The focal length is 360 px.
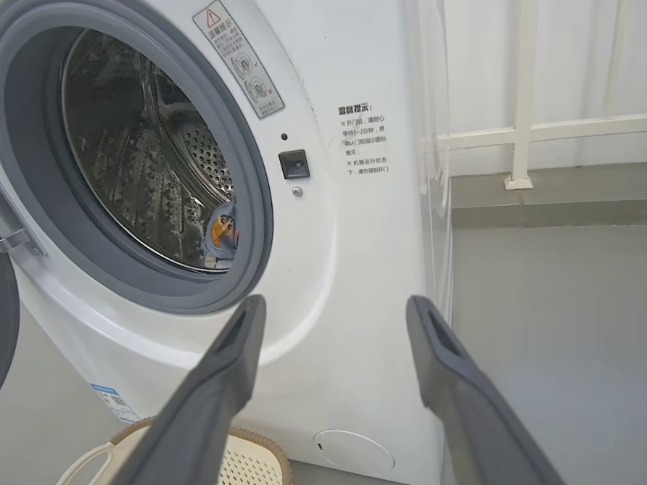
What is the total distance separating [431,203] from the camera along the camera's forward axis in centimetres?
27.6

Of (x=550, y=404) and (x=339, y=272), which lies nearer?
(x=339, y=272)

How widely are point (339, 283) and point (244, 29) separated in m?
0.20

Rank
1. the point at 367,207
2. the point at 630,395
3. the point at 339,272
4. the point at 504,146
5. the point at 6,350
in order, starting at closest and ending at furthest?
the point at 367,207, the point at 339,272, the point at 6,350, the point at 630,395, the point at 504,146

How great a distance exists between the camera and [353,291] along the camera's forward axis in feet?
0.98

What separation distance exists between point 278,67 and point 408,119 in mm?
94

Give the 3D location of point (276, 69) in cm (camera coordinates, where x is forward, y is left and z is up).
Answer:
(23.9, 3.1, 11.6)

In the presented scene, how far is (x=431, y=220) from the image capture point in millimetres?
267

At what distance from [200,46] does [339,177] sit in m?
0.13

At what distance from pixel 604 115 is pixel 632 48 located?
0.15 meters

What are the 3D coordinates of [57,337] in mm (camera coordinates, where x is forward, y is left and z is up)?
(521, 398, -143)

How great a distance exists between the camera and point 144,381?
50.4cm

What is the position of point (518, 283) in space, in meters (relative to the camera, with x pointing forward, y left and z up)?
(0.780, -0.432, -0.091)

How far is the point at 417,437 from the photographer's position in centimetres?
37.6

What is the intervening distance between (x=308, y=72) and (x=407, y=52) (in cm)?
5.9

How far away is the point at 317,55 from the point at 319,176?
0.277ft

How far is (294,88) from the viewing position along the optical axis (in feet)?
0.79

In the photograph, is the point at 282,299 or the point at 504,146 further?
the point at 504,146

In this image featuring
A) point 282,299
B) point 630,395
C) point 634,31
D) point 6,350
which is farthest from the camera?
point 634,31

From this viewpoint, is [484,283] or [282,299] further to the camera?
[484,283]

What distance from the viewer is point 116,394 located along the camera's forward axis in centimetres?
56.5

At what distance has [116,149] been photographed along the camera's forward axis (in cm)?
56.4

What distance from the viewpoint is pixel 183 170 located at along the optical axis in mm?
670
